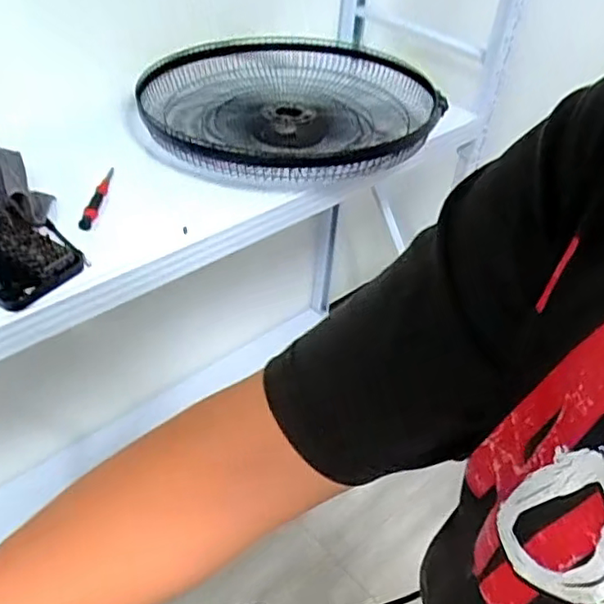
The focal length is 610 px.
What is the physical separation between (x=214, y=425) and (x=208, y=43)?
40.78 inches

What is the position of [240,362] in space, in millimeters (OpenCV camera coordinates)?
(-169, 167, 1673)

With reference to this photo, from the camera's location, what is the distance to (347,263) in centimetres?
193.1

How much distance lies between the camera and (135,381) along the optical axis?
1618 mm

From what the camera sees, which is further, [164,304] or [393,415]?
[164,304]

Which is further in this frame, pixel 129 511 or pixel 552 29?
pixel 552 29

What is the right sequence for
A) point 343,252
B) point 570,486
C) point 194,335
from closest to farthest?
point 570,486, point 194,335, point 343,252

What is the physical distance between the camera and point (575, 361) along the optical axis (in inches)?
9.17

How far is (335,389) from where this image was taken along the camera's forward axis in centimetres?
29.5

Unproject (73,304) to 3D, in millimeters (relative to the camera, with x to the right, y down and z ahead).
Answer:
(-275, 4, 737)

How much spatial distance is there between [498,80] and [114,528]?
1164 mm

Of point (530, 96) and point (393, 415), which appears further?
point (530, 96)

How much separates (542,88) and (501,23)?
0.21m

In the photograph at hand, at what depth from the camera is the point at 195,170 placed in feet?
2.98

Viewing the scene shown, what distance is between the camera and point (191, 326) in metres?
1.63

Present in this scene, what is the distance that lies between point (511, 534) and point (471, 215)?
0.461ft

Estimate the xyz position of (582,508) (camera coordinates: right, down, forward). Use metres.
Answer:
(0.106, 0.078, 0.230)

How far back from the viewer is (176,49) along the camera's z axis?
111.3 cm

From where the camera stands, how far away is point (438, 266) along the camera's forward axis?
11.19 inches

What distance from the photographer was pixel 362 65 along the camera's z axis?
1.21 meters

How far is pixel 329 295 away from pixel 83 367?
0.84 m

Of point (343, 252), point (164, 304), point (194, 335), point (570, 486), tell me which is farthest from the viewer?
point (343, 252)

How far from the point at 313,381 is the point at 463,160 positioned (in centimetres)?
107.8
